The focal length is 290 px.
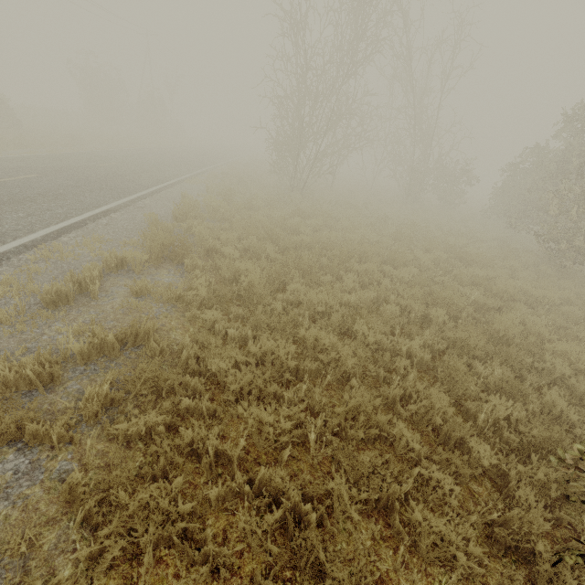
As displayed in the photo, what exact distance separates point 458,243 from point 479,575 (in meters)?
13.1

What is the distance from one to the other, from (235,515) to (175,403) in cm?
133

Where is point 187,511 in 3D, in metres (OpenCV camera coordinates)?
(-0.86, 1.81, 2.41)

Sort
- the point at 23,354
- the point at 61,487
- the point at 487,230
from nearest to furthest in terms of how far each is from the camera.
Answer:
the point at 61,487 < the point at 23,354 < the point at 487,230

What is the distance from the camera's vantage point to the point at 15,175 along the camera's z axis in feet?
33.9

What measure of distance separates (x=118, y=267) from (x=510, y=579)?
24.5 feet

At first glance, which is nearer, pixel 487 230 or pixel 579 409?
pixel 579 409

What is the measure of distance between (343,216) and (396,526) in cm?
1345

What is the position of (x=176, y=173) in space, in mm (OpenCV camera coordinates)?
(-6745, -6958, 17062)

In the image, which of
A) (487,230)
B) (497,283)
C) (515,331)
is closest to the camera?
(515,331)

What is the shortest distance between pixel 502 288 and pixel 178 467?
884 cm

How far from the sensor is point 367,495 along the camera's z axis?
2994 mm

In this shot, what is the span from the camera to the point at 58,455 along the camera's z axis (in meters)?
2.88

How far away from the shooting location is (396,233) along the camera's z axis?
1220 centimetres

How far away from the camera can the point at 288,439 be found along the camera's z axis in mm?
3471

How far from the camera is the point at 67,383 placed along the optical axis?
3.58 m

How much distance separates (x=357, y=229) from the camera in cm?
1293

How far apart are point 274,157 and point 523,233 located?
3183 cm

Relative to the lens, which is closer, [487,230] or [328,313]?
[328,313]

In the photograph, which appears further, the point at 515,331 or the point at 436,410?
the point at 515,331

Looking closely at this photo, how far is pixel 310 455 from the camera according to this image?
11.2 ft

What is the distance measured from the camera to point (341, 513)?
2.80m
